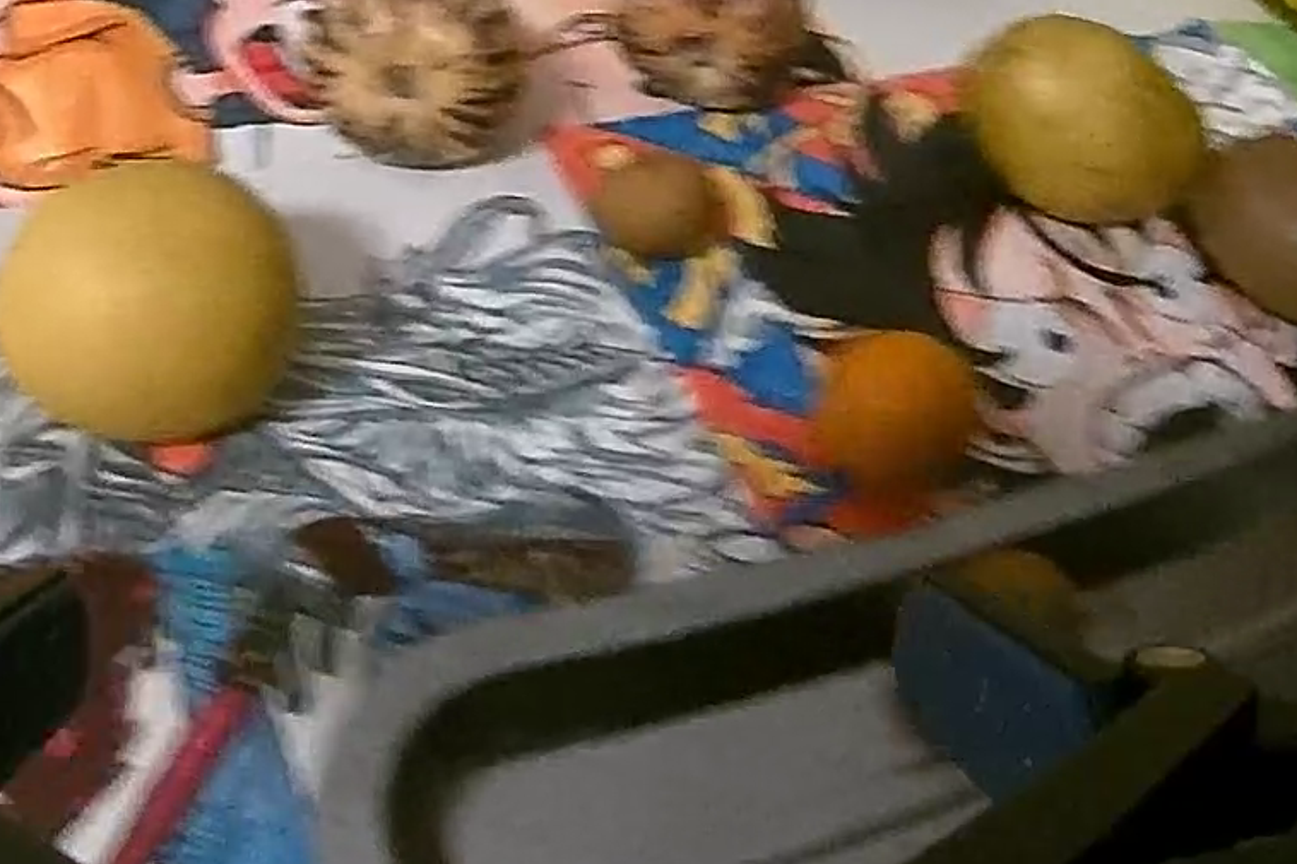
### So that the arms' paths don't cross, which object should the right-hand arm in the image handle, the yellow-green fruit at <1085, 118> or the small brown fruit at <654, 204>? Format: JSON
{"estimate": "the yellow-green fruit"}

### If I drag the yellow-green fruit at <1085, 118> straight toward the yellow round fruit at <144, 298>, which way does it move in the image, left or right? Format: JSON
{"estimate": "left"}

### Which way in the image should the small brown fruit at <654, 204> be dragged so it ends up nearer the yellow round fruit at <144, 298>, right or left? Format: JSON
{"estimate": "left"}

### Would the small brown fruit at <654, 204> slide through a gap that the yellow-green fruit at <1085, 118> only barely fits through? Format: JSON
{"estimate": "yes"}

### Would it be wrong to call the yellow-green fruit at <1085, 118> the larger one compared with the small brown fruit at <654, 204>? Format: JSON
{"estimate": "no"}

